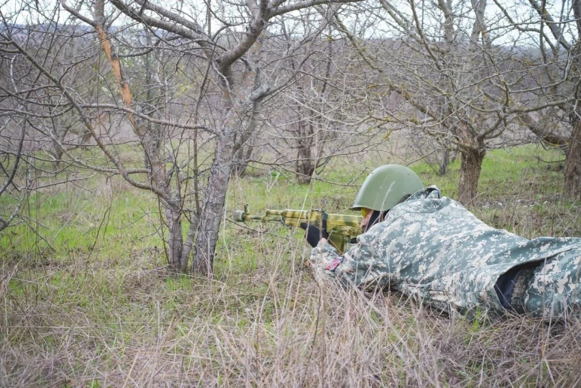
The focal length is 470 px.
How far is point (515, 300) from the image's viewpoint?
2654 millimetres

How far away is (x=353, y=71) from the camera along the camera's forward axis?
25.4 ft

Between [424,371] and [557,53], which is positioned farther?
[557,53]

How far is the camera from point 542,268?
2.54 metres

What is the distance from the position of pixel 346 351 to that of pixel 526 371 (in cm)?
86

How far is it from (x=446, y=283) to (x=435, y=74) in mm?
4324

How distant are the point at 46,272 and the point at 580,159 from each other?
21.2 ft

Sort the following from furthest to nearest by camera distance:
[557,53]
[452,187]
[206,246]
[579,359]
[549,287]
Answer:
[452,187]
[557,53]
[206,246]
[549,287]
[579,359]

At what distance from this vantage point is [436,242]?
2977 mm

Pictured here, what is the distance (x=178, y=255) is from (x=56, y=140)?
1355 millimetres

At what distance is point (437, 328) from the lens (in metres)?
2.80

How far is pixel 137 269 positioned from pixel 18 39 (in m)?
2.70

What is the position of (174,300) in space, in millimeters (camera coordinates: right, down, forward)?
(-844, 779, 3439)

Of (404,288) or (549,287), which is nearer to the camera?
(549,287)

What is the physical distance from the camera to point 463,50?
21.2 feet

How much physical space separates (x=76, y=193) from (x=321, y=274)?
278 inches

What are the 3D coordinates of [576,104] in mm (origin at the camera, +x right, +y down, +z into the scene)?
(3253, -1014, 5371)

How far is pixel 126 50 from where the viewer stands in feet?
26.3

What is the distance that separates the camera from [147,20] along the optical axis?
365 centimetres

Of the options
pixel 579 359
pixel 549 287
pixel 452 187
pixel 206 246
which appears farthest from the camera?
pixel 452 187

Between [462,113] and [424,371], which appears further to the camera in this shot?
[462,113]

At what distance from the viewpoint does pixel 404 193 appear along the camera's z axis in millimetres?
3502

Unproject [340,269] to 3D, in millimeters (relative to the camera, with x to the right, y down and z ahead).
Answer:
(348, 524, 3275)
